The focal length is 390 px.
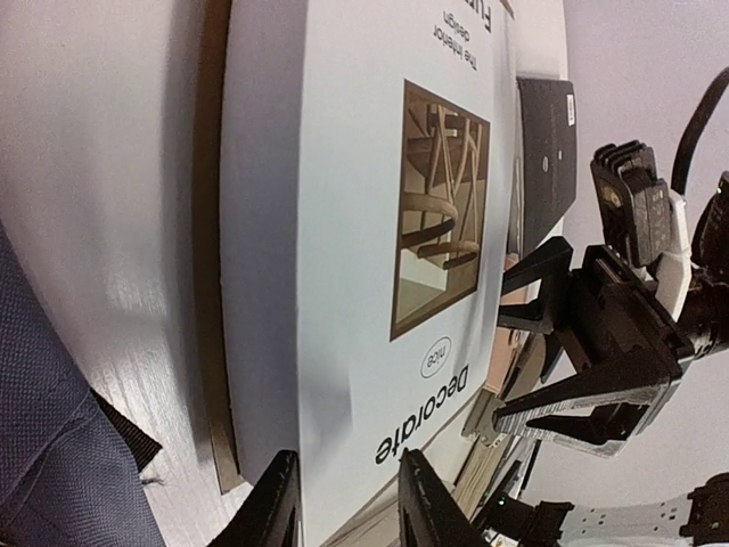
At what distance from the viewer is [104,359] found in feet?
0.32

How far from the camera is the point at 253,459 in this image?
120 millimetres

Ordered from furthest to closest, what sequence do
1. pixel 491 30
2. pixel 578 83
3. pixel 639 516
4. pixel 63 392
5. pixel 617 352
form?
1. pixel 578 83
2. pixel 639 516
3. pixel 617 352
4. pixel 491 30
5. pixel 63 392

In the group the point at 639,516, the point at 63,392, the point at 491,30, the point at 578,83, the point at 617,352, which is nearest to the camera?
the point at 63,392

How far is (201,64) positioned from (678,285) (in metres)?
0.22

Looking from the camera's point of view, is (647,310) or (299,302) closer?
(299,302)

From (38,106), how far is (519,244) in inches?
12.41

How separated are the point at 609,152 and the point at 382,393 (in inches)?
5.52

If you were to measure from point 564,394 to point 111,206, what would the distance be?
18.3 centimetres

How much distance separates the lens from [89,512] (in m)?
0.07

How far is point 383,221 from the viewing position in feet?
0.36

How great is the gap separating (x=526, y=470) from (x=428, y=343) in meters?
0.72

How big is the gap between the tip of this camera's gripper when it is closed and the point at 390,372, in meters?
0.04

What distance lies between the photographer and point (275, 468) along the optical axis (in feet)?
0.26

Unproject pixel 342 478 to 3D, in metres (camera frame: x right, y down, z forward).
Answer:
(-0.004, 0.070, 0.116)

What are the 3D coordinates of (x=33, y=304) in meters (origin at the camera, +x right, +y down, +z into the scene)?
(-0.077, 0.009, 0.071)

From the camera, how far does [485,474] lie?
36.0cm

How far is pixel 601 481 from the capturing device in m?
0.55

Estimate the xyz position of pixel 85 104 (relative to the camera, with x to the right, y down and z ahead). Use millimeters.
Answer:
(-72, -43, 80)

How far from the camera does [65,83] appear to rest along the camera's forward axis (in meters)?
0.07

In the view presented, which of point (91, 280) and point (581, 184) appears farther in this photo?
point (581, 184)

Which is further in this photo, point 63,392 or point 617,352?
point 617,352

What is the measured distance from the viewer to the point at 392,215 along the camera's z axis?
0.364ft

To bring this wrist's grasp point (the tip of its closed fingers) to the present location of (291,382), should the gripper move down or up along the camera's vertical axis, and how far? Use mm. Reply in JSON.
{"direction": "up", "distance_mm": 22}

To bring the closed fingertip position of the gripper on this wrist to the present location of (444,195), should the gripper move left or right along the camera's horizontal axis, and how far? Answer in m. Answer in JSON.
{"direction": "right", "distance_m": 0.032}

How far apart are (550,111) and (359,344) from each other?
32.6 cm

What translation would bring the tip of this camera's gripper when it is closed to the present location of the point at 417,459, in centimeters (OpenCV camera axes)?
(1.5, -0.6, -1.0)
